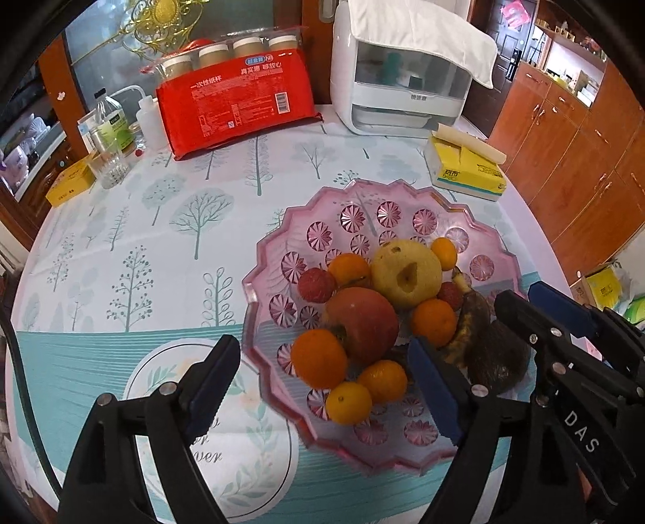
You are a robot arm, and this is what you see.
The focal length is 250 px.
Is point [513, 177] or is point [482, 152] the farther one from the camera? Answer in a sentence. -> Of the two, point [513, 177] and point [482, 152], the farther is point [513, 177].
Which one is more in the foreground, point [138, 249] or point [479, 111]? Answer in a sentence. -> Out of point [138, 249] and point [479, 111], closest to the camera is point [138, 249].
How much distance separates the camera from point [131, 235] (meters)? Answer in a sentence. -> Looking through the camera, point [131, 235] is about 0.294m away.
